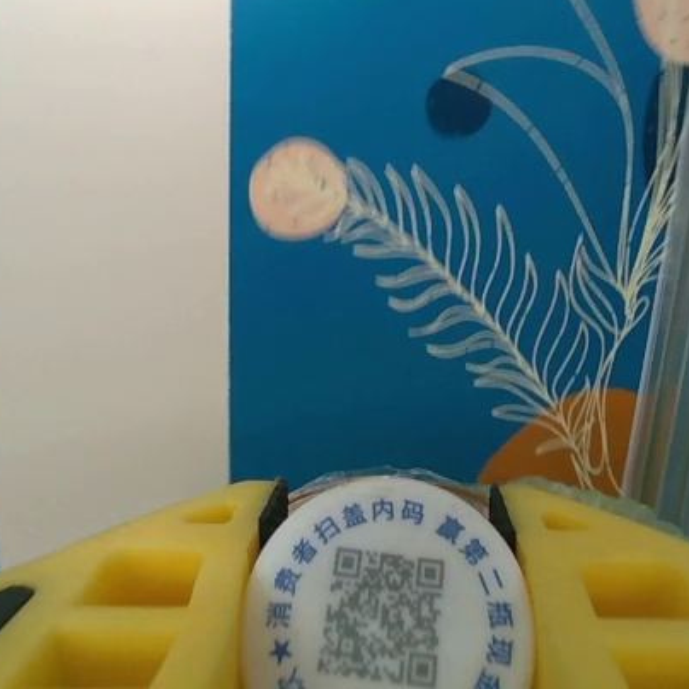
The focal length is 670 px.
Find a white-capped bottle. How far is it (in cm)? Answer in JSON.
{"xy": [381, 596], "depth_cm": 6.8}
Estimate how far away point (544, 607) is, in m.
0.066
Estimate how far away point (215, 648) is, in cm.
6.1
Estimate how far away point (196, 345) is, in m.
0.350
